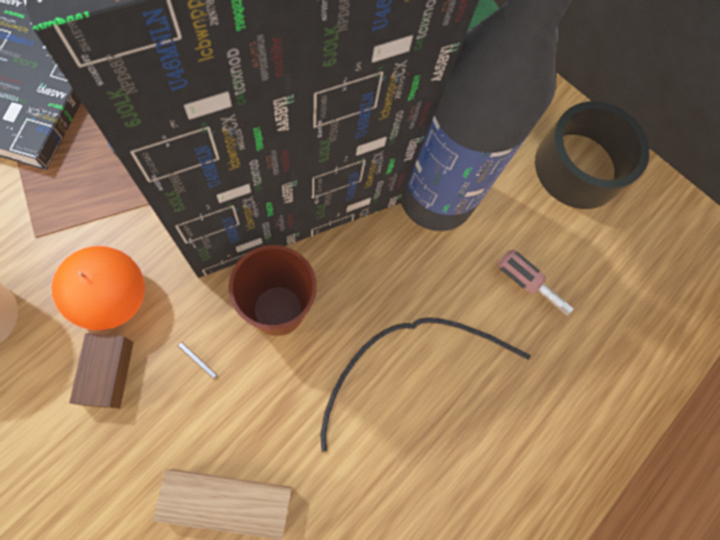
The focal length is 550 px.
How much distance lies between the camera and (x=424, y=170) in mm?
447

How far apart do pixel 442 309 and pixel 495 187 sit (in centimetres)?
13.9

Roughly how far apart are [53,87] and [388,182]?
1.068 ft

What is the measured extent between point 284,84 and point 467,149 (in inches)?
6.01

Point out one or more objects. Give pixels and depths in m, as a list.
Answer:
- cup [272,288]: 0.493 m
- block [101,371]: 0.437 m

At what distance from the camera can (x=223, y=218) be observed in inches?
15.84

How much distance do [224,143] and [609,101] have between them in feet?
2.328

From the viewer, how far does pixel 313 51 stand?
27.1 centimetres

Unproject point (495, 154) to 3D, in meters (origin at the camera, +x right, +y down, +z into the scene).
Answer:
(0.096, -0.081, 0.390)

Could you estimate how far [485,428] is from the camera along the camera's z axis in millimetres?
478

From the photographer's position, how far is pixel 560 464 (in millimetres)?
474

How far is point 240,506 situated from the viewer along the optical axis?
0.417m

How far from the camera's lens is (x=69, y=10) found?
0.200 metres

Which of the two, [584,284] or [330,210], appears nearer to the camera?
[330,210]

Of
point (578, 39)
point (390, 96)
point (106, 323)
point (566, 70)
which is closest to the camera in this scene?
point (390, 96)

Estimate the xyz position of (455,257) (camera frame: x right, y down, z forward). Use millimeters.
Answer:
(90, -12, 523)

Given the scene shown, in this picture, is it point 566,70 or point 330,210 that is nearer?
point 330,210

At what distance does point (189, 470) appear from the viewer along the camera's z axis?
446 millimetres
